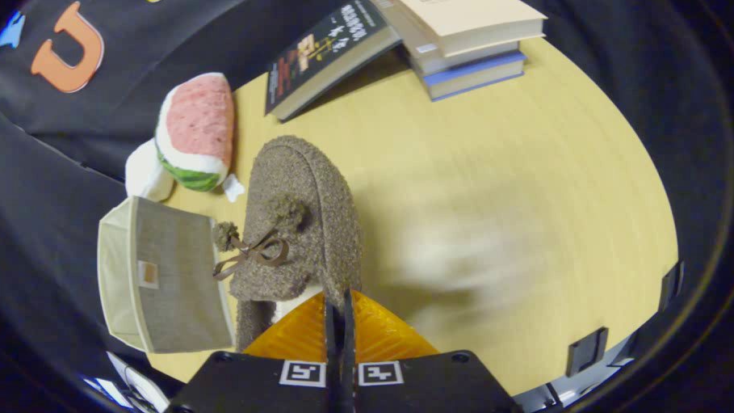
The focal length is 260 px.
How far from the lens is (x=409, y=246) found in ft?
0.991

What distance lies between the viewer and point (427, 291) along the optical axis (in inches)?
10.93

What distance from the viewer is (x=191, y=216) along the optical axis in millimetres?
362

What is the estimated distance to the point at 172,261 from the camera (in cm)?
29.2

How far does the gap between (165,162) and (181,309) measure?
28.4 cm

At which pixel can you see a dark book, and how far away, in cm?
[321, 52], 33.7 cm

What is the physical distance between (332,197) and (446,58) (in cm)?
27.8

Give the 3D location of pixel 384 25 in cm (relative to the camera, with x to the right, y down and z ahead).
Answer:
(3.0, -27.8, 27.0)

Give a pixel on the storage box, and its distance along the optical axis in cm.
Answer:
(164,279), 26.5 cm

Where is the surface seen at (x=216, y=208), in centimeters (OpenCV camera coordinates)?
(-27.5, 1.2, 42.2)

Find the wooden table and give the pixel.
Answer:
(551, 166)

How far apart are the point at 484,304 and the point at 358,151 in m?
0.285

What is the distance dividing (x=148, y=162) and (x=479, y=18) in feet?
2.227

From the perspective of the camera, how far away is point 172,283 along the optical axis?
0.908ft

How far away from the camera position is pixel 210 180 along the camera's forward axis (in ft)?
1.215

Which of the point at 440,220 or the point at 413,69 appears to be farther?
the point at 413,69

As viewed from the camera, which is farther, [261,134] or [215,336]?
[261,134]

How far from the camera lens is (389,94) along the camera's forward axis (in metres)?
0.377

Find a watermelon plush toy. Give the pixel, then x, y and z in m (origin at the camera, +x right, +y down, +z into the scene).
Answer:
[196, 133], at (-0.286, -0.133, 0.353)

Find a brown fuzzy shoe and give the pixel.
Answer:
[301, 214]

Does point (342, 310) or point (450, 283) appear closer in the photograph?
point (342, 310)

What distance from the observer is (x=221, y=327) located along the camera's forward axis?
32.5 centimetres
